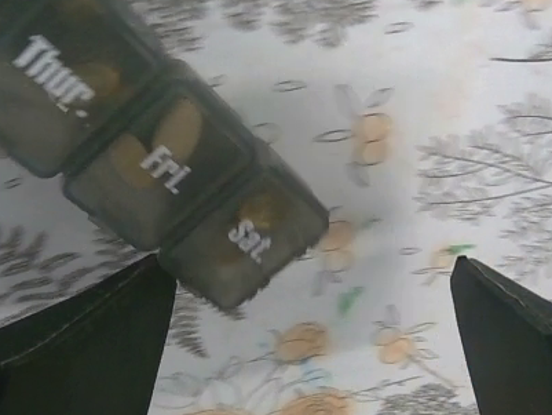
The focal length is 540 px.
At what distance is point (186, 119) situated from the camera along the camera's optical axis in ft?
0.364

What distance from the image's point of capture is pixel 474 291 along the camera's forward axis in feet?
0.419

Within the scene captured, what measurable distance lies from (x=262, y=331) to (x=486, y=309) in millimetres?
85

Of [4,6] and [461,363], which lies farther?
[461,363]

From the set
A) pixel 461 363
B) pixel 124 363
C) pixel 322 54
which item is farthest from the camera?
pixel 461 363

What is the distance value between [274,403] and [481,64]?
0.138 metres

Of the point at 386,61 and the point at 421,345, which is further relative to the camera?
the point at 421,345

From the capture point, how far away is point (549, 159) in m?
0.171

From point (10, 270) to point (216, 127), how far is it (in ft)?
0.268

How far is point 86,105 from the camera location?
10.6cm

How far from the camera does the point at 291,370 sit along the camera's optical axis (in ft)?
0.637

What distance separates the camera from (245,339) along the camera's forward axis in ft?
0.601

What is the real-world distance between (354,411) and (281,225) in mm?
119

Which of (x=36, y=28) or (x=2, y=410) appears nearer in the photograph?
(x=2, y=410)

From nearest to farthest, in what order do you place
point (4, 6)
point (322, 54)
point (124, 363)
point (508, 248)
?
point (4, 6), point (124, 363), point (322, 54), point (508, 248)

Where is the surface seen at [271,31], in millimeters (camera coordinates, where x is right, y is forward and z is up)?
(-1, 136, 44)

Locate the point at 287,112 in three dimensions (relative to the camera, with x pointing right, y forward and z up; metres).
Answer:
(0.003, 0.147, 0.026)

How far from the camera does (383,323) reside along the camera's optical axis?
192mm

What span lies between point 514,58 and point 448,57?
0.070ft

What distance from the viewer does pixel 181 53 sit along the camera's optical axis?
0.135m

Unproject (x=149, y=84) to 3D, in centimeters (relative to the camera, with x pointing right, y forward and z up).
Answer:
(-2.4, 10.7, 2.4)

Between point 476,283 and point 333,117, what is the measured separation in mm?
59

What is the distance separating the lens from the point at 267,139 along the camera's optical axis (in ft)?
0.492
